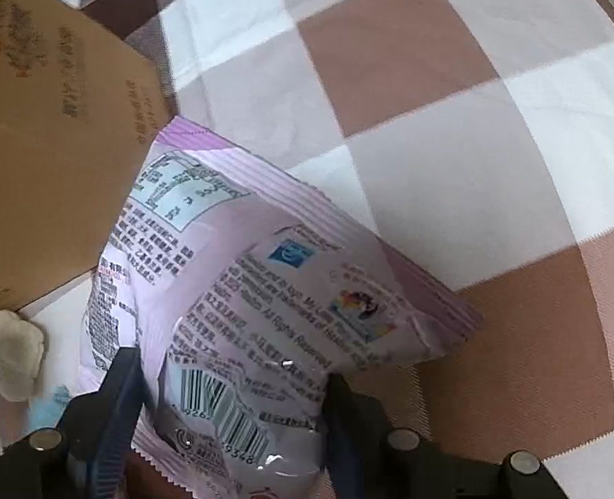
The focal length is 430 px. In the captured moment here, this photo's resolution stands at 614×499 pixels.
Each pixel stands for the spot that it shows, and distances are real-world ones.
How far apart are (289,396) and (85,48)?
0.242m

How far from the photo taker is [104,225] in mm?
243

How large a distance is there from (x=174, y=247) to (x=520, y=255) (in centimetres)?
17.9

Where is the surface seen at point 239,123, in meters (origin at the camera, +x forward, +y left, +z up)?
(0.274, 0.043, 0.085)

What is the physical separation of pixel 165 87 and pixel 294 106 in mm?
114

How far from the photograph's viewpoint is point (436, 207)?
0.735 feet

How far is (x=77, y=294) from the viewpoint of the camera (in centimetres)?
29.9

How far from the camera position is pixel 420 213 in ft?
0.742

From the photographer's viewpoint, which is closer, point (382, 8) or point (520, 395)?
point (520, 395)

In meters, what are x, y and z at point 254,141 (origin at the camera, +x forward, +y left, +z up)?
(0.267, 0.033, 0.069)

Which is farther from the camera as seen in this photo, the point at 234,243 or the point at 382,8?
the point at 382,8

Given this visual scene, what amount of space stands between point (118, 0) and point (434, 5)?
312mm

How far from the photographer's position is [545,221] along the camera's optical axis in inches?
7.99

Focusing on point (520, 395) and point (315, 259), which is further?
point (520, 395)

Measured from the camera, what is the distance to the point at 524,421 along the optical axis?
18.9 cm

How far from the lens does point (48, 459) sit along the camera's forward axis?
0.063m

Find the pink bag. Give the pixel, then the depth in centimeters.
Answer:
(251, 306), 9.7 centimeters

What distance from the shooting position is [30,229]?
0.212 m
